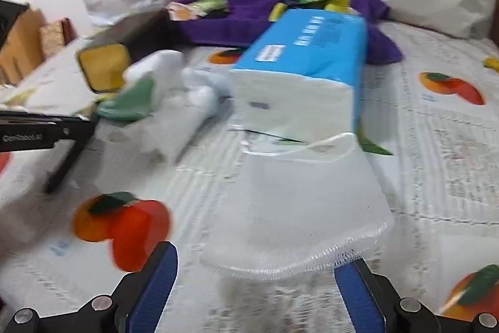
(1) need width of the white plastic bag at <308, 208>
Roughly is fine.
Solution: About 0.11 m, judging by the image.
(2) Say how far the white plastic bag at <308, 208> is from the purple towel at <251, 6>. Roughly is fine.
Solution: Looks like 0.43 m.
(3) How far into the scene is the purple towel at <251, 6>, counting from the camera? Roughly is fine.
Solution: Estimated at 0.45 m.
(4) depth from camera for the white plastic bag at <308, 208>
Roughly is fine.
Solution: The white plastic bag at <308, 208> sits about 0.17 m away.
